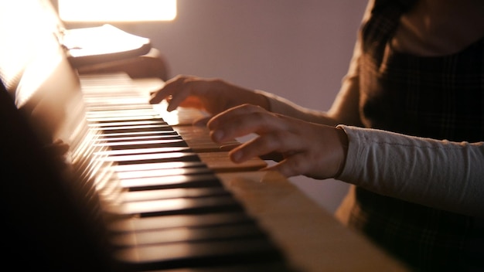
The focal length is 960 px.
Query: Need to know how long the black piano key at (x=188, y=235) is before moving on. Use millimetres.
Result: Approx. 85 millimeters
Query: Need depth of the black piano key at (x=188, y=235) from the camera. Use millimetres.
Result: Approx. 542 millimeters
